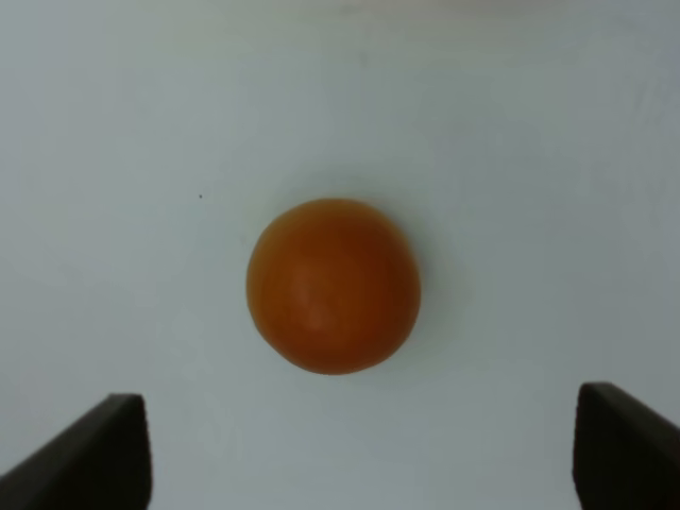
Operator: With 60mm more along my pointing direction, would I still be short of the smooth orange-red fruit at (x=334, y=285)?
A: No
B: Yes
Robot: B
Operator: how much do we shift the wrist sideways to center the fingers on the smooth orange-red fruit at (x=334, y=285)
Roughly is fine.
Robot: 6mm to the left
